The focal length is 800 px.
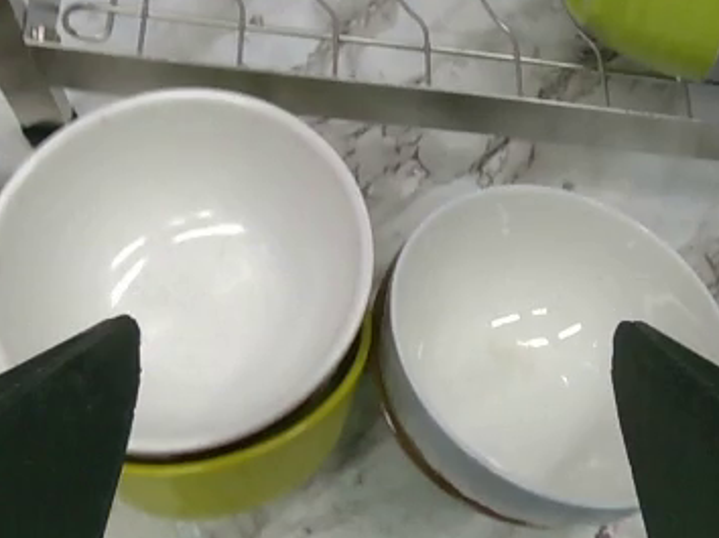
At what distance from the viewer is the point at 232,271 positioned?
0.29 metres

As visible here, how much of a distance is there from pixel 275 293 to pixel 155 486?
79 millimetres

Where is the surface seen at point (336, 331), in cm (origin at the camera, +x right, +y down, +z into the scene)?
(-0.7, 1.9, 23.9)

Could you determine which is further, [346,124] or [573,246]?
[346,124]

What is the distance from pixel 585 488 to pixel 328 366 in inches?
3.34

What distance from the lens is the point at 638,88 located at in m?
0.39

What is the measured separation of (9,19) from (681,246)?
0.966 feet

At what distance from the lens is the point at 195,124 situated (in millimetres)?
267

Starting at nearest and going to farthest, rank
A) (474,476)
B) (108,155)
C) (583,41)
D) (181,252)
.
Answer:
(474,476)
(108,155)
(181,252)
(583,41)

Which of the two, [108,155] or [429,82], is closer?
[108,155]

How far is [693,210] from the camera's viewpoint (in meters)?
0.37

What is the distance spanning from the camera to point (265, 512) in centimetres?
31.1

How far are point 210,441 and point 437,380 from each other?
0.249 feet

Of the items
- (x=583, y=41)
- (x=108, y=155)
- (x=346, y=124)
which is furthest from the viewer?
(x=583, y=41)

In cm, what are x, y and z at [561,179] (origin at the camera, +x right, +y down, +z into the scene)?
(9.6, -4.2, 37.0)

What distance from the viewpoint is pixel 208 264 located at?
0.946 feet

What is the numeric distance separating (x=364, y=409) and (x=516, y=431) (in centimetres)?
8.2

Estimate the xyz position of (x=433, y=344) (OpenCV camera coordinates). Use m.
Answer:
(0.024, 0.024, 0.261)

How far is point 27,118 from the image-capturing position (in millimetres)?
332

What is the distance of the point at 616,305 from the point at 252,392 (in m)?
0.14

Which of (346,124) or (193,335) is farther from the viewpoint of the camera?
(346,124)

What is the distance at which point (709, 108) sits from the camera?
0.39 meters

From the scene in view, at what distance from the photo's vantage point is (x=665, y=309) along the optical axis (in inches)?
10.96
